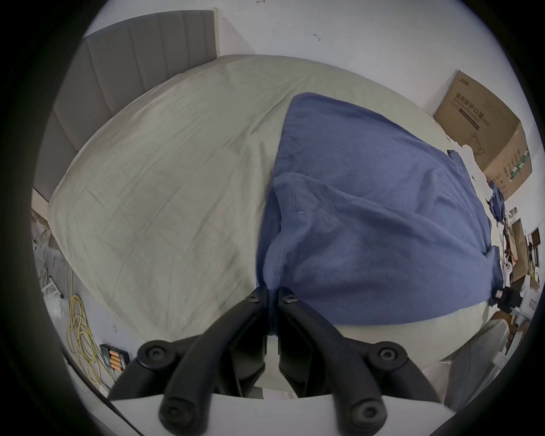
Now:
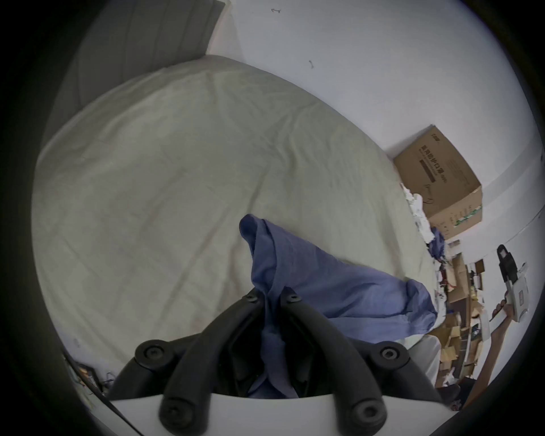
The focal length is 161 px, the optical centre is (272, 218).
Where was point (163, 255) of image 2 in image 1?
[171, 170]
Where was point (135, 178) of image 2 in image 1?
[159, 132]
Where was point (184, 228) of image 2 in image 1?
[192, 150]
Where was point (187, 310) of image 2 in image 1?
[178, 213]
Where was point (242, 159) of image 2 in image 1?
[252, 103]
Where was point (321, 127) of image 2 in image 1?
[340, 82]
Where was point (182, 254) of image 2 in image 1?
[187, 167]
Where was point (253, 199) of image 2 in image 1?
[262, 123]
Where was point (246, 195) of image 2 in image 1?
[255, 122]
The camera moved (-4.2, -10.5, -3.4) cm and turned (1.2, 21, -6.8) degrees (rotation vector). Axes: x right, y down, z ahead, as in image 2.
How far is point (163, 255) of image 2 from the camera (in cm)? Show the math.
Same point in image 1: (171, 170)
Lens distortion: too large to triangulate
Depth ≈ 13.8 cm
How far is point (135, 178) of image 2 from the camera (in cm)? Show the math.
Same point in image 1: (159, 132)
Lens distortion: too large to triangulate
Depth ≈ 15.0 cm
